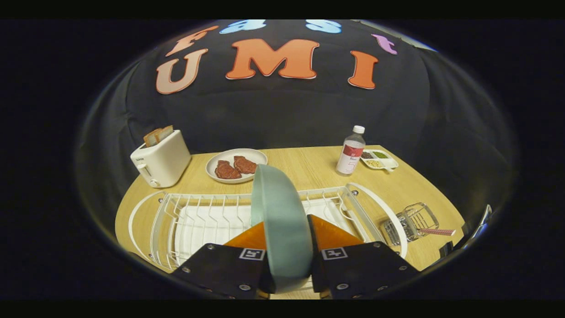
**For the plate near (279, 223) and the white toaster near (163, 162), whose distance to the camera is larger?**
The white toaster.

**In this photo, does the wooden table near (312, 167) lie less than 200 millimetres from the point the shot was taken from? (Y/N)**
N.

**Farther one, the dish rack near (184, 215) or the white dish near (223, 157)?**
The white dish.

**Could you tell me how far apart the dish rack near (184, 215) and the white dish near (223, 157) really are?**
Approximately 276 millimetres.

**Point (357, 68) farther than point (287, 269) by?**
Approximately 389 millimetres.

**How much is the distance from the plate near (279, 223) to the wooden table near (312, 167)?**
Approximately 399 millimetres.

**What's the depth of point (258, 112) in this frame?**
Approximately 541 millimetres.

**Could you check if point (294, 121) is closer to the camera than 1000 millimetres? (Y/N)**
Y.

